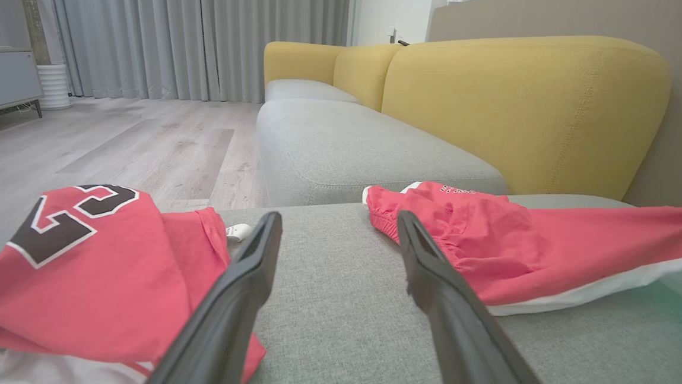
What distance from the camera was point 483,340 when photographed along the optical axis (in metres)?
0.06

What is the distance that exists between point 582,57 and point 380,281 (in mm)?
721

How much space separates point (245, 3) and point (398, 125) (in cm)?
289.9

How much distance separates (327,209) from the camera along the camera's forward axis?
41.1 cm

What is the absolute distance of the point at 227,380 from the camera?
0.06m

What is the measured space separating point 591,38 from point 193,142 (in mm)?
1906

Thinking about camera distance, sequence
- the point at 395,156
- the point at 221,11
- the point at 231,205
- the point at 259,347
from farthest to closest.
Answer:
the point at 221,11 > the point at 231,205 > the point at 395,156 > the point at 259,347

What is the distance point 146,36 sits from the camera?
2910mm

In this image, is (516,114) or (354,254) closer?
(354,254)

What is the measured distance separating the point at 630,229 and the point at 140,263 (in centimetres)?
44.2

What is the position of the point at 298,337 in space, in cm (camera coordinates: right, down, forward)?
(-2.9, 10.1, 19.8)

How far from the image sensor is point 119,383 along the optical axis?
0.490 ft

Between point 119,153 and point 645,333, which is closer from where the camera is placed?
point 645,333

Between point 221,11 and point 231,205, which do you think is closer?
point 231,205

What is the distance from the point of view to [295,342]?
7.70 inches

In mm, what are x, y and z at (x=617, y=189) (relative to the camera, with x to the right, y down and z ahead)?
(708, -7, 726)

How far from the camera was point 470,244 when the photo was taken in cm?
28.3

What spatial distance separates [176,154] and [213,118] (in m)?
1.00

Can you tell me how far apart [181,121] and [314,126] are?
1.88 m

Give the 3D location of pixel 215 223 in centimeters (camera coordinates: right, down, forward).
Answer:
(-12.0, 3.0, 27.5)

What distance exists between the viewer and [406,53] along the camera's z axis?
4.623 ft

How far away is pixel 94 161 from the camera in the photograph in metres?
1.41

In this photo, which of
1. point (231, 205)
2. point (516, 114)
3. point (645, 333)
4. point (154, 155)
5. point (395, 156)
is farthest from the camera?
point (154, 155)
